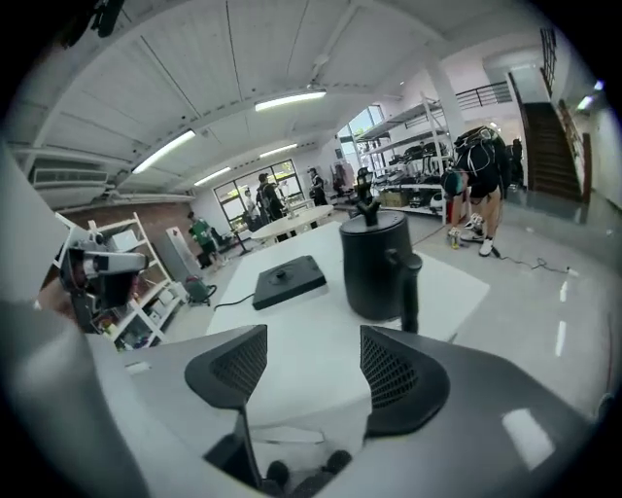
(1) Is the spot at pixel column 273, row 161 more in the foreground than the spot at pixel column 248, row 251? Return a boolean.
Solution: false
(2) Is the spot at pixel column 209, row 245 more in the foreground than the kettle at pixel column 375, row 262? Return a boolean.
Solution: false
(3) Is the spot at pixel column 299, row 236 more in the foreground than the spot at pixel column 218, row 151? Return a boolean.
Solution: true
(4) Is the spot at pixel column 224, row 152 more in the foreground than the spot at pixel column 209, row 264? Return a boolean.
Solution: true
